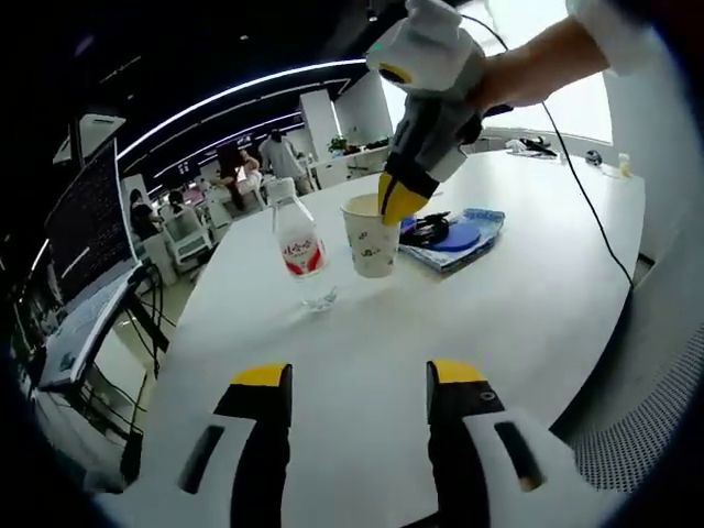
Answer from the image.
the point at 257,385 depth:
81 millimeters
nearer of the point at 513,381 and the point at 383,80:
the point at 513,381
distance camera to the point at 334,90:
5086 millimeters
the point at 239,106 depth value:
3811 millimeters
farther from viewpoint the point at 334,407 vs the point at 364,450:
the point at 334,407
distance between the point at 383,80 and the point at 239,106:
3199 millimeters
